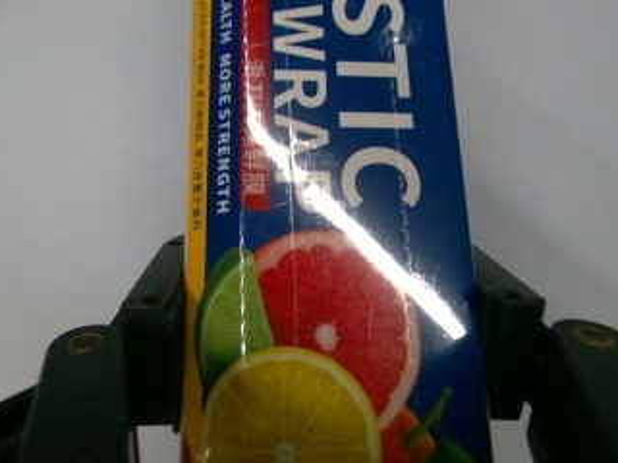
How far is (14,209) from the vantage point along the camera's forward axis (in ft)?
0.452

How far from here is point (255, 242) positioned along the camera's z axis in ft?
0.218

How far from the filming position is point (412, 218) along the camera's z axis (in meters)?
0.069

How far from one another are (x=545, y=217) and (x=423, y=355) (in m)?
0.103

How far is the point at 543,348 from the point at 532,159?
0.098 metres

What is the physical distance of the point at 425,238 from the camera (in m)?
0.069

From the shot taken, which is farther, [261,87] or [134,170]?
[134,170]

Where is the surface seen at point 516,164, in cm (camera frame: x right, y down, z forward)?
(7.0, -2.3, 14.8)

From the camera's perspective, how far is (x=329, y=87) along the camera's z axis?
0.075 metres

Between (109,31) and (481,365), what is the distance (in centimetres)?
16.3

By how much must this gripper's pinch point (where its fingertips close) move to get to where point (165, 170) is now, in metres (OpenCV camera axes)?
(-0.050, -0.028, 0.030)

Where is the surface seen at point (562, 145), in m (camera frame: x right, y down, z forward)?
(0.086, -0.029, 0.149)

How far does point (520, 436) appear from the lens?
0.387 feet

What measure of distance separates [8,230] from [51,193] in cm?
1.9

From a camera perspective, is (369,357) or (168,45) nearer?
(369,357)

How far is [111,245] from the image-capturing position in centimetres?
13.7

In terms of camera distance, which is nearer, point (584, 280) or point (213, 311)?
point (213, 311)

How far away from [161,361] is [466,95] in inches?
5.34

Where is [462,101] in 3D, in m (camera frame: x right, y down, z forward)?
(0.053, -0.046, 0.151)

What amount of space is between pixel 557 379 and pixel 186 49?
0.487 feet

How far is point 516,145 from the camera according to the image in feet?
0.488

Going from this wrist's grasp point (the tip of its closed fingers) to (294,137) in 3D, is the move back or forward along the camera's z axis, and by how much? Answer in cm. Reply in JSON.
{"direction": "back", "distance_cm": 4.1}

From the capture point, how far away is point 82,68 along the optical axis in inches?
5.82

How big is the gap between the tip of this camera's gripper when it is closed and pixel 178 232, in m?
0.052

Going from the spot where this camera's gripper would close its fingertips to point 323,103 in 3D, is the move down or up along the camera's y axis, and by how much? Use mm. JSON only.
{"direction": "up", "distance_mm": 29}
